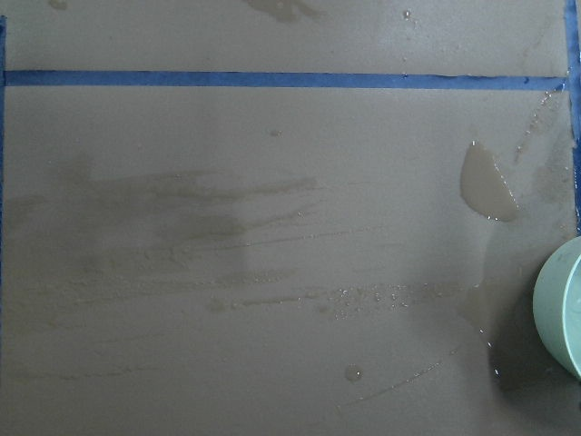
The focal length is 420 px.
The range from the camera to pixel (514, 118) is 299 mm.
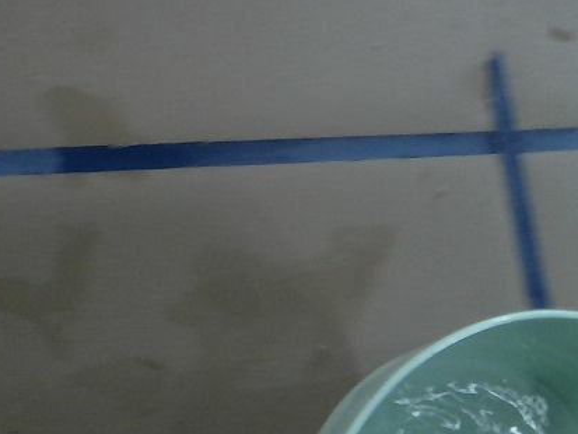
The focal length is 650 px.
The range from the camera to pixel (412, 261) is 234 mm.
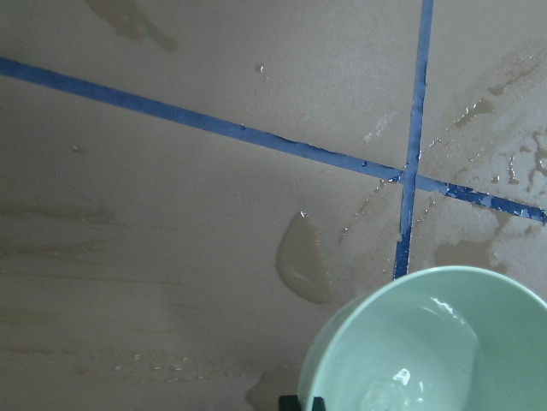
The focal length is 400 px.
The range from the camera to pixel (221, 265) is 244 mm.
